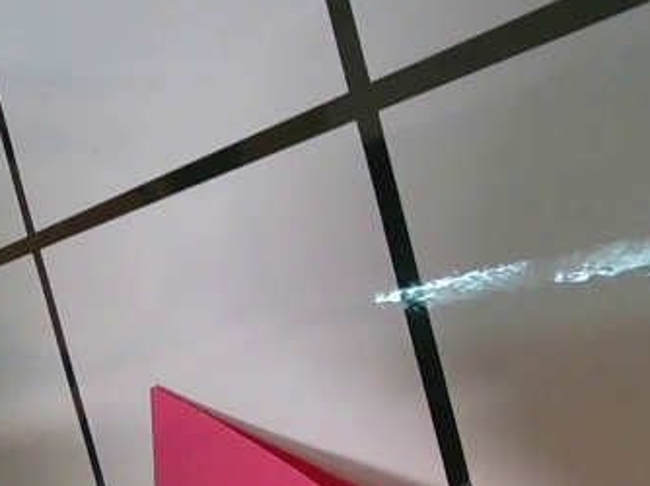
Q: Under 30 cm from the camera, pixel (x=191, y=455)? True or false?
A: true
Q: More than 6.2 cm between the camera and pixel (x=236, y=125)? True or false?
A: true
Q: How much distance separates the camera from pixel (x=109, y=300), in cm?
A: I'd estimate 15.7 cm.
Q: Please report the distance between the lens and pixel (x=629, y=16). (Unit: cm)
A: It's roughly 8.4 cm from the lens.
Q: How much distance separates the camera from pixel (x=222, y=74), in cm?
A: Roughly 12.4 cm.
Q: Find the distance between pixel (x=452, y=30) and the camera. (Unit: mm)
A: Roughly 97 mm from the viewpoint.
